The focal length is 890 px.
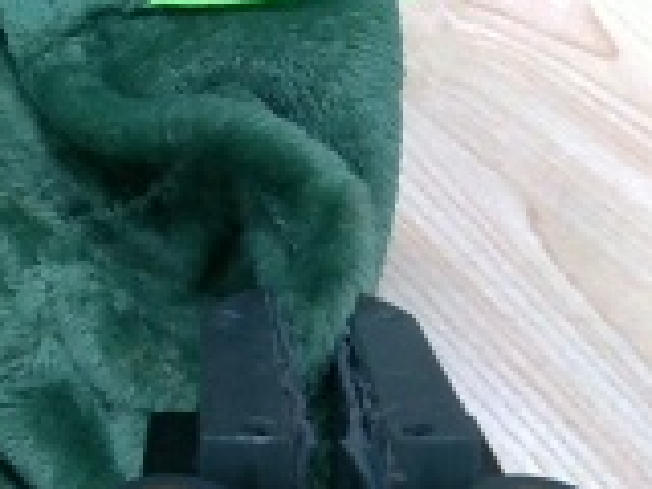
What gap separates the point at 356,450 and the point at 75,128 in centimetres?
5.8

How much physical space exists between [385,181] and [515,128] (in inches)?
4.45

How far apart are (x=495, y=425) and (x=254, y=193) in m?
0.100

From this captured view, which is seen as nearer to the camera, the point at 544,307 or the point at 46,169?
the point at 46,169

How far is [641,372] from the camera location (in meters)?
0.189

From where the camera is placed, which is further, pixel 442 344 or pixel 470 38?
pixel 470 38

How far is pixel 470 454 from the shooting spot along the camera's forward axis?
0.259ft

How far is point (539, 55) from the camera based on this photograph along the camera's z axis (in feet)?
0.756

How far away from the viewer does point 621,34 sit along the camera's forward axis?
235 mm

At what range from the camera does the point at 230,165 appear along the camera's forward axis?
0.101 meters

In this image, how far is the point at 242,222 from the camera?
106mm

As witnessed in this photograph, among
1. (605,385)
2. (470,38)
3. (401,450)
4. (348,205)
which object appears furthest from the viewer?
(470,38)

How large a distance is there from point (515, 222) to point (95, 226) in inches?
4.62

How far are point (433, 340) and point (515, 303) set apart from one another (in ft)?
0.066

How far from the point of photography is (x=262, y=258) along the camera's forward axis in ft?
0.330

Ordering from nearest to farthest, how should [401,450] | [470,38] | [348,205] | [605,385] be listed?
1. [401,450]
2. [348,205]
3. [605,385]
4. [470,38]

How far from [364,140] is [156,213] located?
28 mm

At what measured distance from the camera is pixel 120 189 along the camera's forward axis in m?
0.115

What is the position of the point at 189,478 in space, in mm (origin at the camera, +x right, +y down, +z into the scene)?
(-12, 20, 73)

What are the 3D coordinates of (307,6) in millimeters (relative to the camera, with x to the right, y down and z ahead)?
(-3, -30, 116)

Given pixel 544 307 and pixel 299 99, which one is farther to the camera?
pixel 544 307

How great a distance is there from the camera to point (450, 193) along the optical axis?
20.9 cm

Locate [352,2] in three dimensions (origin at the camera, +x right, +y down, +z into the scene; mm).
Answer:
(3, -31, 117)
